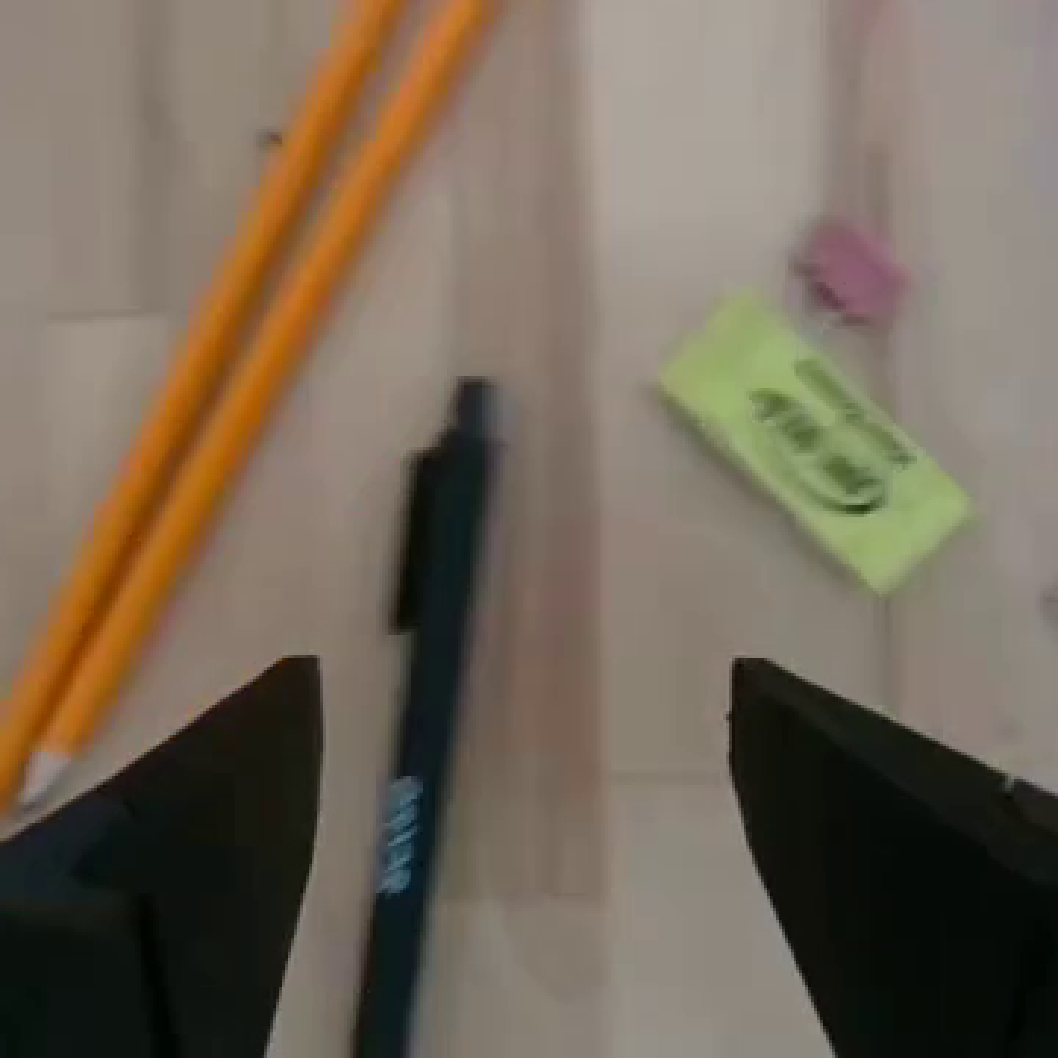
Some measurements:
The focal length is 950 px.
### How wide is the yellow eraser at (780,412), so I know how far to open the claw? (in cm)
Close to 2.1 cm.

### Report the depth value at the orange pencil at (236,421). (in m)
The camera is 0.158 m from the orange pencil at (236,421).

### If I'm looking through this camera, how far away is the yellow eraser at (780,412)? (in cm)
That's 15.2 cm.

